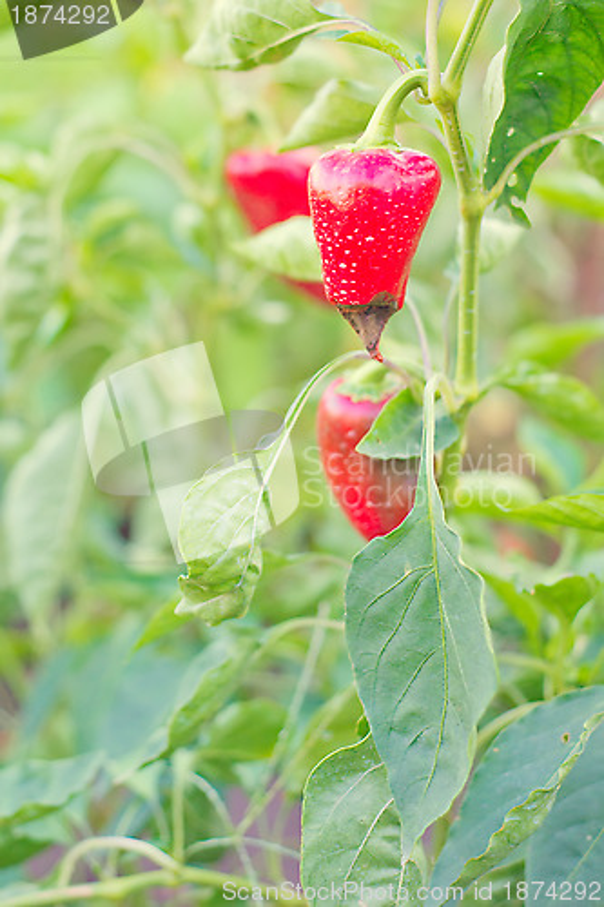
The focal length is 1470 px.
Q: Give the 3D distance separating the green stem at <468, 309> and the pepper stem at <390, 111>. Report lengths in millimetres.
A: I get 91 millimetres.
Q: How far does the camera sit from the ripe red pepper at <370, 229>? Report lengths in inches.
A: It's 20.1 inches away.
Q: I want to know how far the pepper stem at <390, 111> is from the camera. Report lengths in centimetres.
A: It's roughly 51.4 centimetres from the lens.
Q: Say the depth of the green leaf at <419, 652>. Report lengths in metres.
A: Roughly 0.518 metres.
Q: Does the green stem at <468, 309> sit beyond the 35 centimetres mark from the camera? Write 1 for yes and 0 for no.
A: 1
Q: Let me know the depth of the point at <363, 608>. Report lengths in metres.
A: Estimated at 0.521 metres.
